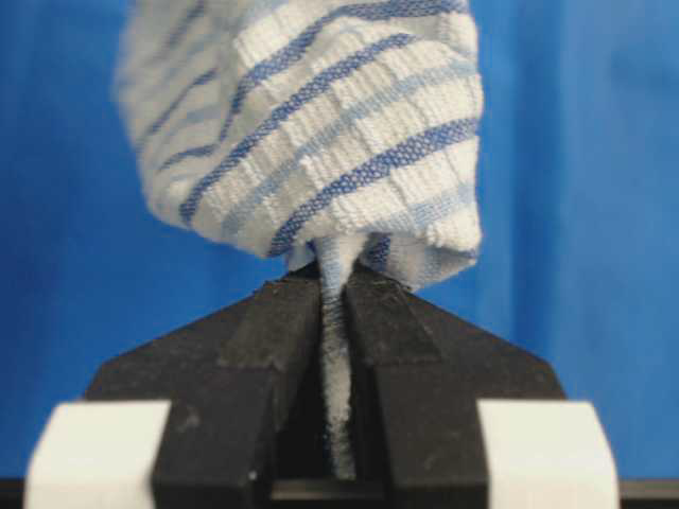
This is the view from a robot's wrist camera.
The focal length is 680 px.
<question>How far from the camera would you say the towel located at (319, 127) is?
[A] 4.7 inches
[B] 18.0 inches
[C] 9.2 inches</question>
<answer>A</answer>
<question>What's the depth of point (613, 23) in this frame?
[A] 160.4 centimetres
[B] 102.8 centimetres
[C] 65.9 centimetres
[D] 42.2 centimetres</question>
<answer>D</answer>
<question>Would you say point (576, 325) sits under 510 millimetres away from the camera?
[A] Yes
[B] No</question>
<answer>A</answer>
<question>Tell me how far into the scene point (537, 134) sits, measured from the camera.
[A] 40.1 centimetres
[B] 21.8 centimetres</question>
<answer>A</answer>
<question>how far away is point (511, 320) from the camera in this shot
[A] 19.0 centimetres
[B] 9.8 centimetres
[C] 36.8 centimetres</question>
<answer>C</answer>
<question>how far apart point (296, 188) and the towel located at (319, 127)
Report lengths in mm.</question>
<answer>12 millimetres.</answer>
